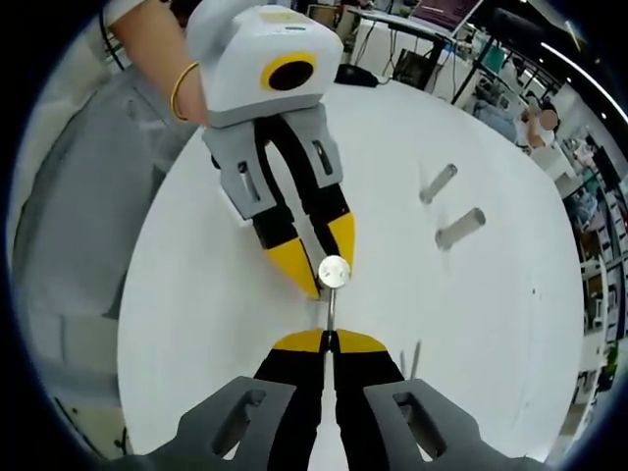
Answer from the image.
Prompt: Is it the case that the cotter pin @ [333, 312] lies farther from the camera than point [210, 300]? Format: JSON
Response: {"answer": false}

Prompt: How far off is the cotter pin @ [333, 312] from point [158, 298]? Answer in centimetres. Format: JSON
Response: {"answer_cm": 17.1}

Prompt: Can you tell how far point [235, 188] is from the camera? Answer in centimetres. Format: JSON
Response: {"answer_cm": 10.9}

